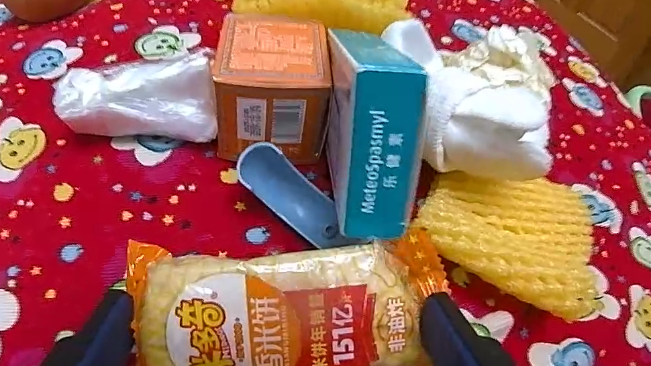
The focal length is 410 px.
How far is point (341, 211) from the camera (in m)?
0.115
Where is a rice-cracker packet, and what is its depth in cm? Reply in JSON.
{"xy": [287, 325], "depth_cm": 10.5}
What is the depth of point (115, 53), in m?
0.220
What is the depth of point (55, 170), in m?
0.165
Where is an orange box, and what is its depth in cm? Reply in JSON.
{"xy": [270, 86], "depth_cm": 14.4}
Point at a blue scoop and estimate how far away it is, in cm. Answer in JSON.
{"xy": [287, 197], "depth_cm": 15.0}
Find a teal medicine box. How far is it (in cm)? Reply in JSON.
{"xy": [378, 137], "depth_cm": 10.1}
